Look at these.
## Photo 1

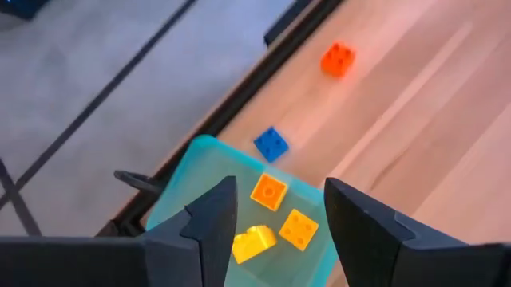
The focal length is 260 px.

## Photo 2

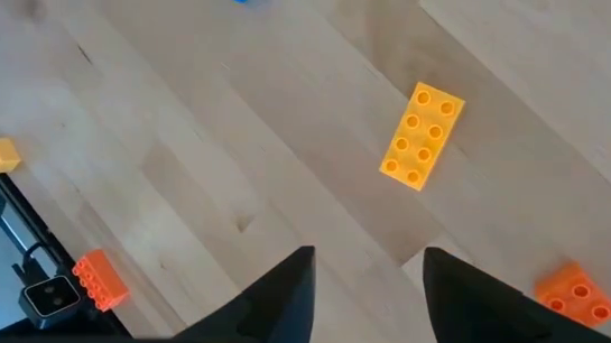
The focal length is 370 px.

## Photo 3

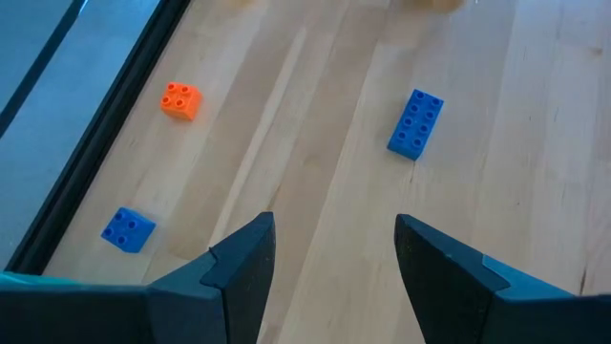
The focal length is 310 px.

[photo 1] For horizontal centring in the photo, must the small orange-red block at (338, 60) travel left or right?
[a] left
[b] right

a

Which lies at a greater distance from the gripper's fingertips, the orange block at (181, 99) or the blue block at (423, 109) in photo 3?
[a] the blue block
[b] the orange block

b

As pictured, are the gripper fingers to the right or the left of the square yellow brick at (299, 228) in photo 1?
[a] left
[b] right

a

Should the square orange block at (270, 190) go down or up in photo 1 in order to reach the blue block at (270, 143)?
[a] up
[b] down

a

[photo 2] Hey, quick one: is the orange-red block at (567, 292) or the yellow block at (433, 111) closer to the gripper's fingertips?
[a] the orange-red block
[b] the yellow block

b

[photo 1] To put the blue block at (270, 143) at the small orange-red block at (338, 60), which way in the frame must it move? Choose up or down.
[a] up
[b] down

a

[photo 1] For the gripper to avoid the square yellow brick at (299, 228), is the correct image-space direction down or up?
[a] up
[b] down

a

